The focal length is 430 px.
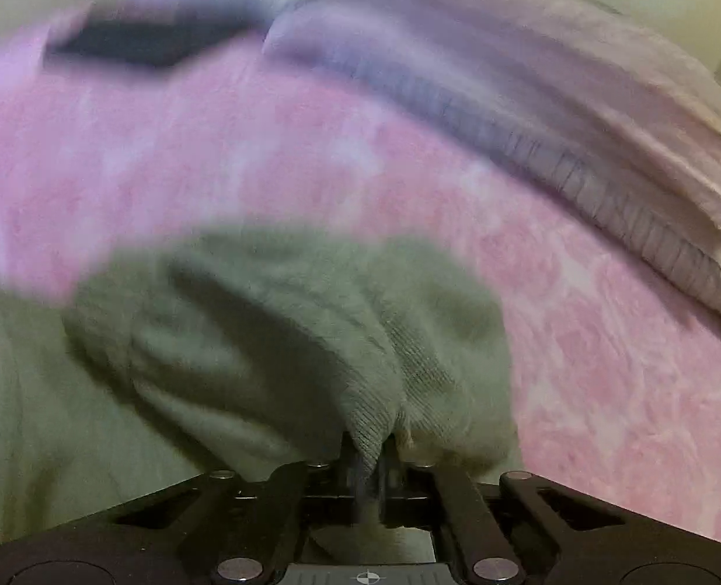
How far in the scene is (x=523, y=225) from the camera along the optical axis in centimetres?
51.5

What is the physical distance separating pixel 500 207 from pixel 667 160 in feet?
0.733

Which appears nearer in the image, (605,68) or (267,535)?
(267,535)

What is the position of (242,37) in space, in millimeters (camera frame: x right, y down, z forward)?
(-237, -518, 744)

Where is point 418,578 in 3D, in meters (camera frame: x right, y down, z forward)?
(0.009, 0.043, 0.055)

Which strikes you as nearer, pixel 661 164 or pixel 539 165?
pixel 661 164

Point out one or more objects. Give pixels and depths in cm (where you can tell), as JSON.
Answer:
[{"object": "pants", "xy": [264, 332]}, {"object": "pink blanket", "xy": [631, 402], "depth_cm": 37.1}]

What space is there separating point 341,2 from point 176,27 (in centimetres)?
39.5

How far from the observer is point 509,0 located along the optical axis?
0.452 metres

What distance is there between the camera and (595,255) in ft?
1.670

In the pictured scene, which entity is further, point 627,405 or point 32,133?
point 32,133

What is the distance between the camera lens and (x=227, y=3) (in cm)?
71.2

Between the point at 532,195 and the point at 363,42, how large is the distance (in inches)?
13.04

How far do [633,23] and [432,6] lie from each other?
0.919 ft

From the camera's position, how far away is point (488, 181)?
0.561 m

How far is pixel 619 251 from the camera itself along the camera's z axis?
512 millimetres

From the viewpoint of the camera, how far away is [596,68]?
405 mm

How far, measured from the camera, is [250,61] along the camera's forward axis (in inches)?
27.40
